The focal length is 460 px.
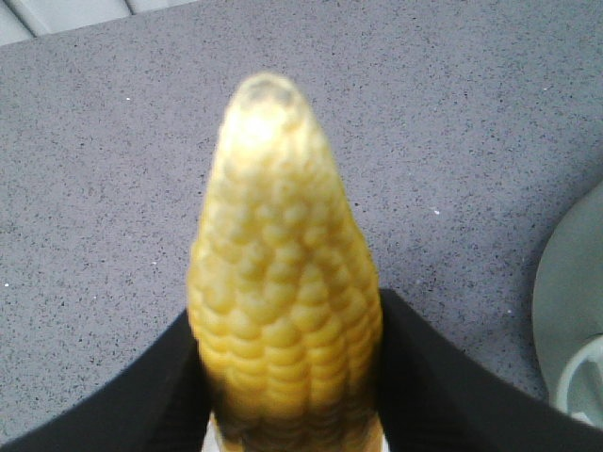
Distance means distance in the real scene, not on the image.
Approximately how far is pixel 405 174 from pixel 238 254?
0.335 metres

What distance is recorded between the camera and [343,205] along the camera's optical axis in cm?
8.5

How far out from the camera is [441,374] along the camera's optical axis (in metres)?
0.078

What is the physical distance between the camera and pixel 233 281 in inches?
3.18

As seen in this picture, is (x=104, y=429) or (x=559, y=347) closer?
(x=104, y=429)

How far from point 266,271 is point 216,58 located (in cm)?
44.1

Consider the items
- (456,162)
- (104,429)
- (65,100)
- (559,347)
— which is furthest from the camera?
(65,100)

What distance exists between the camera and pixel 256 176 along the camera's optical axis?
0.250 ft

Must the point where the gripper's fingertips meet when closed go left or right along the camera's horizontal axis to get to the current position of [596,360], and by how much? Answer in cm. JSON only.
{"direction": "right", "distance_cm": 13.7}

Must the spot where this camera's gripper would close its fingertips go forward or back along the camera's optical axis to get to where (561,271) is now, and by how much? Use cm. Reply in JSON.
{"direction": "forward", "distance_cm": 14.7}

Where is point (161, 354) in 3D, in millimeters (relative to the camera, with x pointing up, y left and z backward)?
(-27, 24, -86)

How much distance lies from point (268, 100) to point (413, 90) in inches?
14.91

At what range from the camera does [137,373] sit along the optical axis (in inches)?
3.20

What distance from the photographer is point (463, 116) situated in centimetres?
40.8

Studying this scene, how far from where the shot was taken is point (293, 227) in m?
0.078

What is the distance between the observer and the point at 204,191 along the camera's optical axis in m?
0.421

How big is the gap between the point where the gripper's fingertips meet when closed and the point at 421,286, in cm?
25.7

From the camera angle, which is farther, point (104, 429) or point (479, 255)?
point (479, 255)

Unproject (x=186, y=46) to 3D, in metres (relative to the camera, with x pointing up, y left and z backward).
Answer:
(0.170, 0.110, -0.496)

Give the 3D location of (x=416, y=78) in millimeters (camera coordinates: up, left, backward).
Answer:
(119, -117, -432)

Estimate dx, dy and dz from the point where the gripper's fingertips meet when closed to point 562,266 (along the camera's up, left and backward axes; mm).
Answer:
(-4, -157, -150)

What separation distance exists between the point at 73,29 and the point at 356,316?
0.562m

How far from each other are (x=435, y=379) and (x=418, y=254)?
29.9cm

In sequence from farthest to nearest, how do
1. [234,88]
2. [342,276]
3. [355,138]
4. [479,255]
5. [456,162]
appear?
1. [234,88]
2. [355,138]
3. [456,162]
4. [479,255]
5. [342,276]

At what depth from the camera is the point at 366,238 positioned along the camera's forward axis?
14.87 inches

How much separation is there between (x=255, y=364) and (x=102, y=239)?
371 mm

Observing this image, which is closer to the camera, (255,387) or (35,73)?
(255,387)
